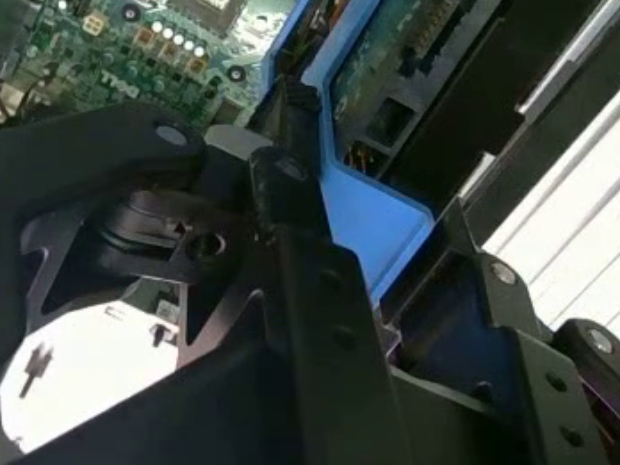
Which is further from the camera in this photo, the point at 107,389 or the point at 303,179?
the point at 107,389

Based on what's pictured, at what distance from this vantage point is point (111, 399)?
2.082 ft

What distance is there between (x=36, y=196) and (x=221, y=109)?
385 mm

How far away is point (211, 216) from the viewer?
11.2cm

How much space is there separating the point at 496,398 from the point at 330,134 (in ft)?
0.186

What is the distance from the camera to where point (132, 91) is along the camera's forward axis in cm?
45.8

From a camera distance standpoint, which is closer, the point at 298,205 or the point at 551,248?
the point at 298,205

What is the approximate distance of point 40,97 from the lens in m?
0.445

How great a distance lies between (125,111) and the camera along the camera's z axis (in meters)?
0.107

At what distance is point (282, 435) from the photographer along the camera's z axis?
7.1cm

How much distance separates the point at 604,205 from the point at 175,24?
331 millimetres

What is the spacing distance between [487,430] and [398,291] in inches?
1.80

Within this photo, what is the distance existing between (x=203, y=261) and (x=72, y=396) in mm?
574

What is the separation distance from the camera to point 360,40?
14.4 centimetres

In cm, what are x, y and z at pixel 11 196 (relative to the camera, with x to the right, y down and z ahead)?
(-3.4, -0.4, 8.1)

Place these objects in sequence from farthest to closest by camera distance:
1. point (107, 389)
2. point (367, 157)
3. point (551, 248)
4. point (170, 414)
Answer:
point (107, 389) → point (551, 248) → point (367, 157) → point (170, 414)

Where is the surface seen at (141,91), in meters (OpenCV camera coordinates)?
(-0.110, -0.092, 0.458)

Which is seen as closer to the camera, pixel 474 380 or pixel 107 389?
pixel 474 380

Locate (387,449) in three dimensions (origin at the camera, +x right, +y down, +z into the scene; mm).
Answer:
(7, 21, 69)

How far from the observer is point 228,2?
424 millimetres

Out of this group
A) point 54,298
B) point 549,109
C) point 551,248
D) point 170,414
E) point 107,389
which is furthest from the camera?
point 107,389

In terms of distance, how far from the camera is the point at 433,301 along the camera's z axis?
127mm

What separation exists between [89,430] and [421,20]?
3.48 inches
